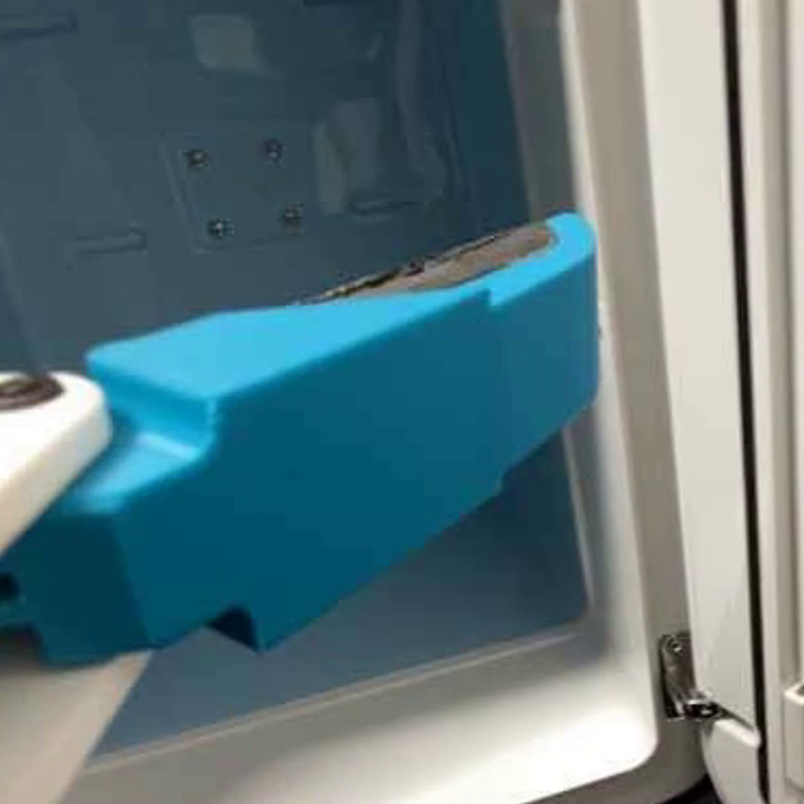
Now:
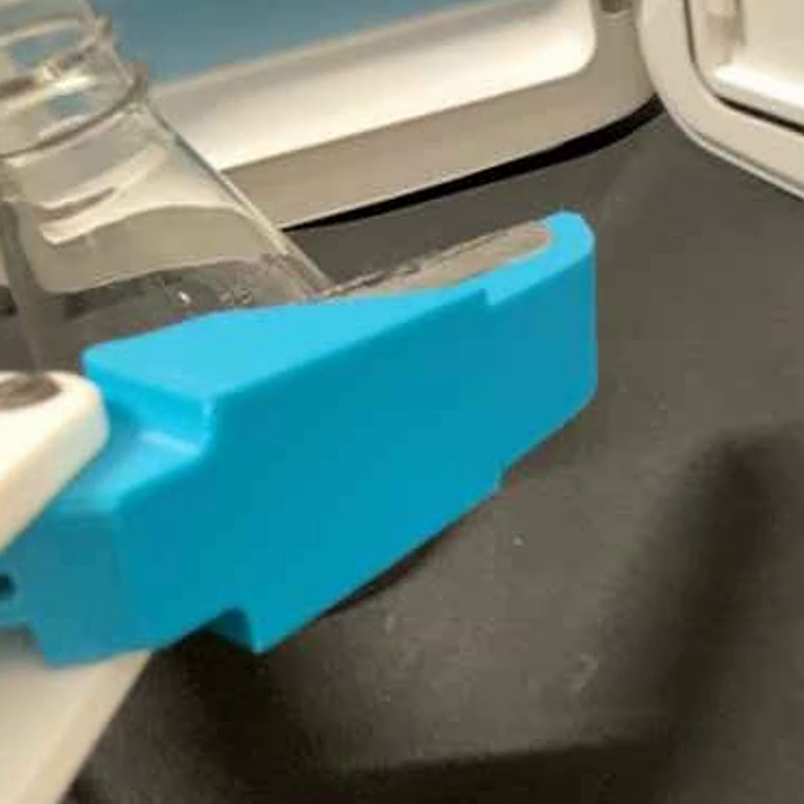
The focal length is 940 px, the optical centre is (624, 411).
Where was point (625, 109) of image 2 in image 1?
[680, 789]
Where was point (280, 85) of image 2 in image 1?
[324, 743]
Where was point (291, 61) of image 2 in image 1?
[333, 704]
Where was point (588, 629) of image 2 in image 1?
out of view
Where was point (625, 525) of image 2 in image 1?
out of view
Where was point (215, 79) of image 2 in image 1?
[252, 721]
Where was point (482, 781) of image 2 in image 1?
out of view
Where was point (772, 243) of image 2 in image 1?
out of view
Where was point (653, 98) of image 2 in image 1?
[703, 776]
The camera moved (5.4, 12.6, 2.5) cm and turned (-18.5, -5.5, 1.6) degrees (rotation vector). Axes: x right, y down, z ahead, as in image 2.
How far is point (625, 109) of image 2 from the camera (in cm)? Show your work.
In image 1: (680, 789)
Lens distortion: small
Corrected for the turn = (680, 789) rotated by (18.5, 5.5, -1.6) degrees = (771, 466)
Shift in y = 466 - 109 = 357 px
Pixels from centre = 466 - 411 = 55 px
Depth = (focal length * move down - pixels from centre * move ahead) / shift = (940 * 12.6 - 55 * 2.5) / 357 = (11844 - 137.5) / 357 = 11706.5 / 357 = 32.8 cm
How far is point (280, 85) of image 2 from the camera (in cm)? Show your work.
In image 1: (324, 743)
Lens distortion: small
Corrected for the turn = (324, 743) rotated by (18.5, 5.5, -1.6) degrees = (440, 429)
Shift in y = 429 - 85 = 344 px
Pixels from centre = 429 - 411 = 18 px
Depth = (focal length * move down - pixels from centre * move ahead) / shift = (940 * 12.6 - 18 * 2.5) / 344 = (11844 - 45) / 344 = 11799 / 344 = 34.3 cm
